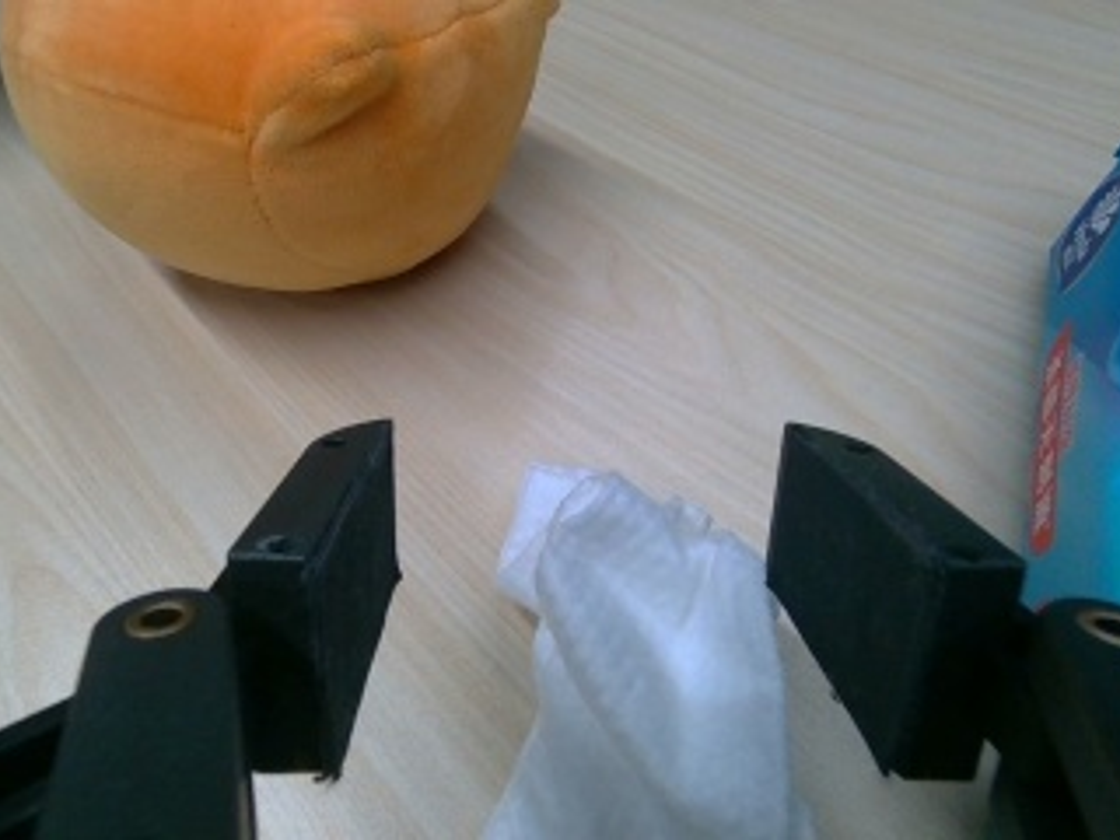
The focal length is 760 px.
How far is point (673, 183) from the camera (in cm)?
25.8
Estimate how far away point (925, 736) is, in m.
0.073
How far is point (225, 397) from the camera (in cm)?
21.3
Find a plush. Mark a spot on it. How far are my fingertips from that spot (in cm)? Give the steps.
Where the fingertips would meet: at (570, 464), depth ≈ 11.2 cm
Plush: at (278, 134), depth ≈ 16.5 cm
Ahead = object depth - fingertip depth = 16.5 - 11.2 = 5.3 cm
Right of the fingertips ≈ -5.9 cm
Down from the fingertips ≈ -6.9 cm
Total distance = √(ahead² + right² + down²) = √(5.3² + (-5.9)² + (-6.9)²) = 10.5 cm
